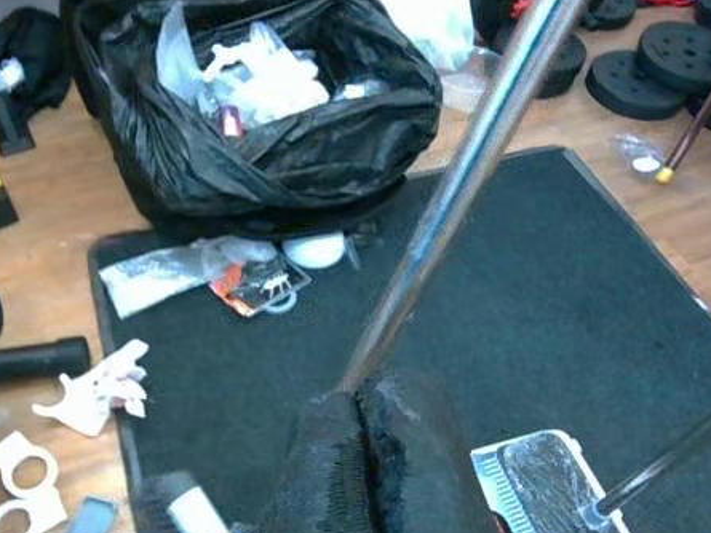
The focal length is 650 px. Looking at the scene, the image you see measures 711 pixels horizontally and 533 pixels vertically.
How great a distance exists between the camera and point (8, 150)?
1075 mm

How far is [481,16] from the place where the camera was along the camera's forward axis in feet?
4.360

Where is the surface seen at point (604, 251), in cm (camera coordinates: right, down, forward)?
(39.5, -2.3, 105.6)

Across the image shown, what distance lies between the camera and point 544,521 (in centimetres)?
71.4

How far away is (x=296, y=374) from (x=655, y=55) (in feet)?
3.236

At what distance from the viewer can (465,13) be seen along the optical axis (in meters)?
1.303

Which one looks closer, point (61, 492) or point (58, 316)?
point (61, 492)

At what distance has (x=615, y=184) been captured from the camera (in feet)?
3.834

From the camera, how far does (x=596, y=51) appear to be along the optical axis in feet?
4.700

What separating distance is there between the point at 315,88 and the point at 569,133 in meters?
0.537

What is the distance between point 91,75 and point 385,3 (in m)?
0.655

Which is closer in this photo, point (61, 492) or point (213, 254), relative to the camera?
point (61, 492)

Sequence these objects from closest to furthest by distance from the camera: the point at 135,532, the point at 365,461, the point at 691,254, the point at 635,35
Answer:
the point at 365,461
the point at 135,532
the point at 691,254
the point at 635,35

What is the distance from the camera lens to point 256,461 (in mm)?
772

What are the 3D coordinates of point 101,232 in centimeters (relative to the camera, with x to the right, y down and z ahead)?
(-39.5, -5.3, 98.8)

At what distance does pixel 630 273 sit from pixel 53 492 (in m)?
0.873

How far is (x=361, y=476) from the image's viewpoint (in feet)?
0.242

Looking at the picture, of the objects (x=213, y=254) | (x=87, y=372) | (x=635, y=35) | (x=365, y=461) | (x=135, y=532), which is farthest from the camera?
(x=635, y=35)

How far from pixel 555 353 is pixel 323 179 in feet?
1.334

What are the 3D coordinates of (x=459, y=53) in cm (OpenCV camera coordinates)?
(20.2, -41.9, 130.9)

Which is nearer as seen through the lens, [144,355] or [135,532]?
[135,532]

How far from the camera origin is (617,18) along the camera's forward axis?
4.823 feet

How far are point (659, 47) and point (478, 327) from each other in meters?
0.788
